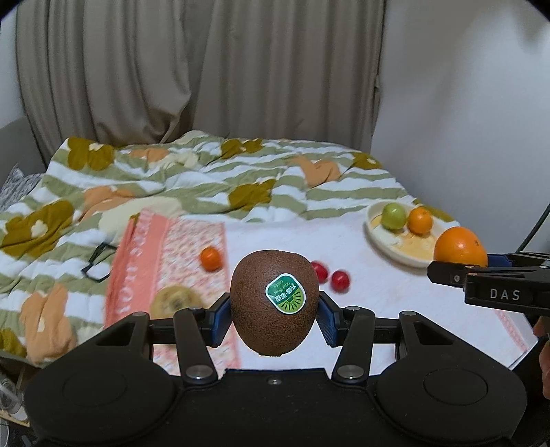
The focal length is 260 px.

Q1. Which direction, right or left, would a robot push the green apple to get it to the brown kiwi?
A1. Left

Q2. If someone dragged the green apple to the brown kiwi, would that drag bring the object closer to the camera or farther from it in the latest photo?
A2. Closer

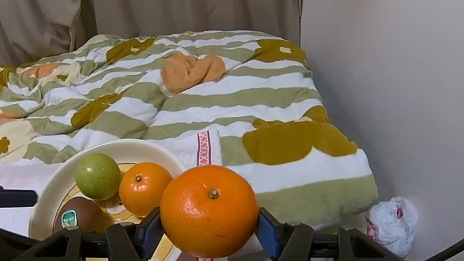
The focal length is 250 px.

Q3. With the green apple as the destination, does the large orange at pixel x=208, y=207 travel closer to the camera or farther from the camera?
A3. Farther

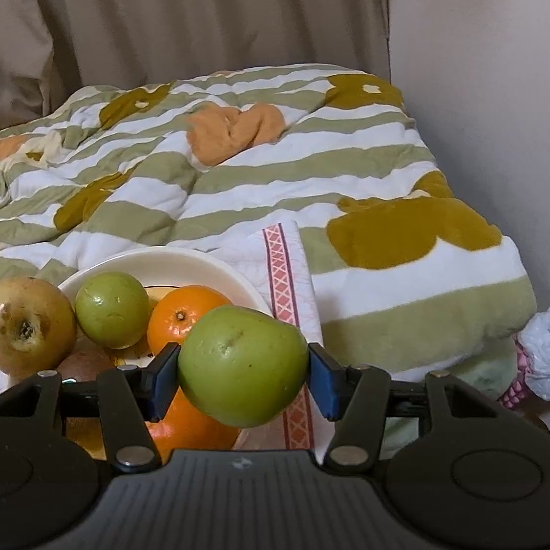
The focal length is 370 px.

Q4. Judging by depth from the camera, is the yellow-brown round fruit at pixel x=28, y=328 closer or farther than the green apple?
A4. Farther

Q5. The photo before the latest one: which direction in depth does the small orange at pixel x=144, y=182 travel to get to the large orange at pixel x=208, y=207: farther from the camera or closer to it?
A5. Closer

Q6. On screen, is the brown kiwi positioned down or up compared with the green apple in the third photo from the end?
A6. Down

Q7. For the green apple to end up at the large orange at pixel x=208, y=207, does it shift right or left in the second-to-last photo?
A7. Right

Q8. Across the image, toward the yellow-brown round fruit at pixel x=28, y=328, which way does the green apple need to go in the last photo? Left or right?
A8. Left

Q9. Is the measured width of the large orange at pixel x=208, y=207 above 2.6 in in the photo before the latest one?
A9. No

